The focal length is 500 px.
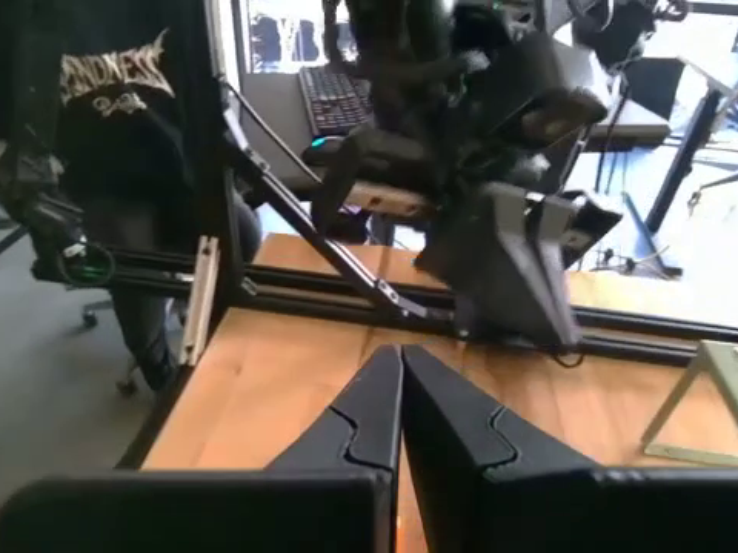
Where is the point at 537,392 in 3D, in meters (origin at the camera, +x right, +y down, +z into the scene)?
(0.194, 0.134, 0.575)

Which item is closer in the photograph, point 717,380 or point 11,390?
point 717,380

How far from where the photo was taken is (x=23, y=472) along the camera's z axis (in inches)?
51.44

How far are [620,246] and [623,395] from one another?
6.697ft

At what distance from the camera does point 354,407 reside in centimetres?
7.3

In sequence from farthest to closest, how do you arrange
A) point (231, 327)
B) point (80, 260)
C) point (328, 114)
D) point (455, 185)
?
point (328, 114) → point (80, 260) → point (231, 327) → point (455, 185)

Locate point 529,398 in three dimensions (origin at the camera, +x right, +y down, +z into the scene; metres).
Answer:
(0.182, 0.139, 0.566)

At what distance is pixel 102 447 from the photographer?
4.539 ft

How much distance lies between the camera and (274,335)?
62.2cm

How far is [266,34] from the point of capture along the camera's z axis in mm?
3213

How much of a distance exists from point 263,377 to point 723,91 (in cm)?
227.1

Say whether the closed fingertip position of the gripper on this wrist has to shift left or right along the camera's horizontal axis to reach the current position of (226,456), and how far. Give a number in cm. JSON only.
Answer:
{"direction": "left", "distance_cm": 14.8}

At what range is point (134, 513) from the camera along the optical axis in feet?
0.108

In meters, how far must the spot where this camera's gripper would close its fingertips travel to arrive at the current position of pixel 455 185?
0.143

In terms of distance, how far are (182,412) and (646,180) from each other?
313.8 centimetres

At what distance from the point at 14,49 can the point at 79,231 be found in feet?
0.744

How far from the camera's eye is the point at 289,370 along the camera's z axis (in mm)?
577

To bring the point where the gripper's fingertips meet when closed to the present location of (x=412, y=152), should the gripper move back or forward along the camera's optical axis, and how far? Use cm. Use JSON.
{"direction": "forward", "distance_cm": 10.5}

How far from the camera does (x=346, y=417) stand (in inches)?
2.77

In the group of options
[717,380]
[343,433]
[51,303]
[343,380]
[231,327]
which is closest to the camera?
[343,433]

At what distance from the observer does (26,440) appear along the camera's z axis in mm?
1386

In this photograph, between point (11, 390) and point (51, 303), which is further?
point (51, 303)

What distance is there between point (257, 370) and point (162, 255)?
0.242 m

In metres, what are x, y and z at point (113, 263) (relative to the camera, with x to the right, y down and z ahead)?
(-0.362, -0.018, 0.691)

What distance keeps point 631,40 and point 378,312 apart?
396 mm

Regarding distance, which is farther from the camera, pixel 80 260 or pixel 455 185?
pixel 80 260

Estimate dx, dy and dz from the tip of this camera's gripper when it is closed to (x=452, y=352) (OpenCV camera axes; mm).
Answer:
(95, 75, 507)
